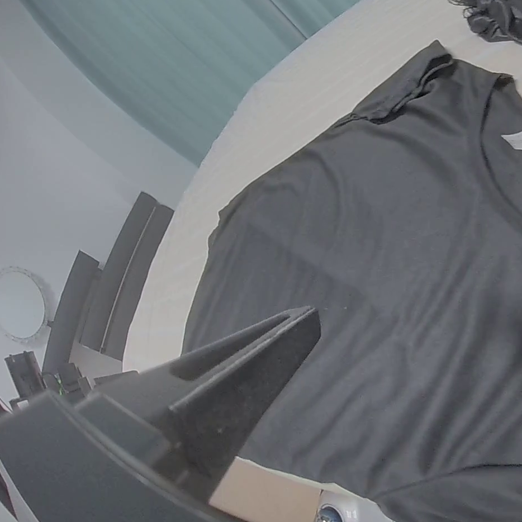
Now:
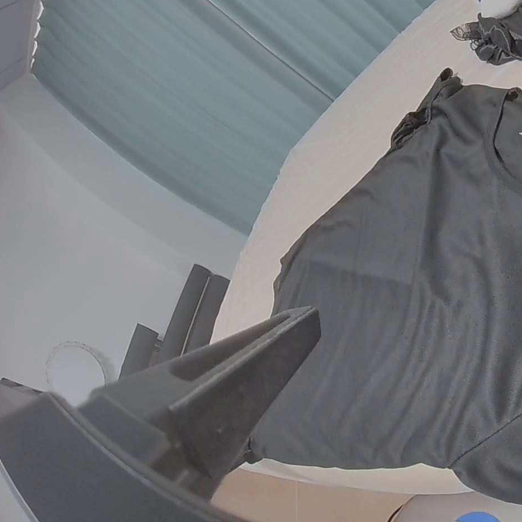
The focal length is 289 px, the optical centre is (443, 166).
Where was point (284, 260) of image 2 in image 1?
[222, 213]
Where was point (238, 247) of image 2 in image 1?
[184, 183]
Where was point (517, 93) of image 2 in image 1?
[507, 81]
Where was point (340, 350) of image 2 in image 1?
hidden
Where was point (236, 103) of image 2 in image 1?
[203, 27]
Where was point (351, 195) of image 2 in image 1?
[300, 157]
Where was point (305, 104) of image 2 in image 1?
[275, 37]
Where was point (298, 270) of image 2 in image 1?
[234, 230]
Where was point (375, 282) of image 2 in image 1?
[310, 271]
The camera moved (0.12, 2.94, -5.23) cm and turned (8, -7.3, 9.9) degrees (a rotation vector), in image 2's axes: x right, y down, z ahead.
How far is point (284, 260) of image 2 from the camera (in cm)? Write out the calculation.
In image 1: (222, 213)
Lens distortion: too large to triangulate
Depth by eye ≈ 57.6 cm
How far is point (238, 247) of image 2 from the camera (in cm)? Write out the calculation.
In image 1: (184, 183)
Lens distortion: too large to triangulate
Depth by eye ≈ 218.4 cm
